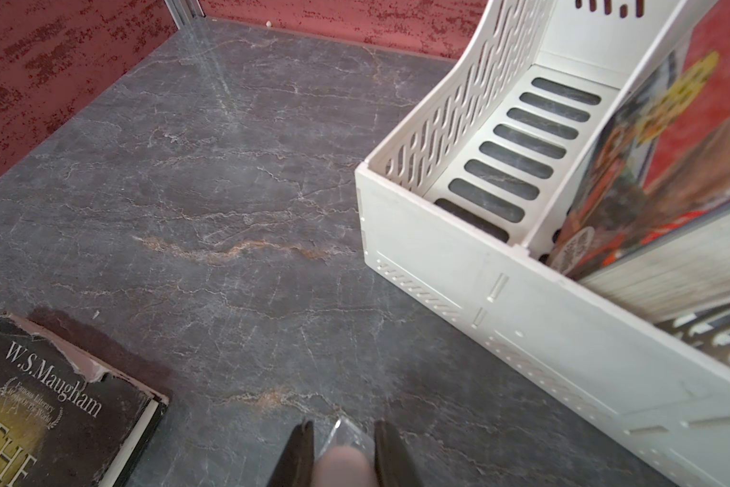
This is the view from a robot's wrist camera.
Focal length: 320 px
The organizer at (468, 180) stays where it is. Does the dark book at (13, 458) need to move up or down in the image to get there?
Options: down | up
up
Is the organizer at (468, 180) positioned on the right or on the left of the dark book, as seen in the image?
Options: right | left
right
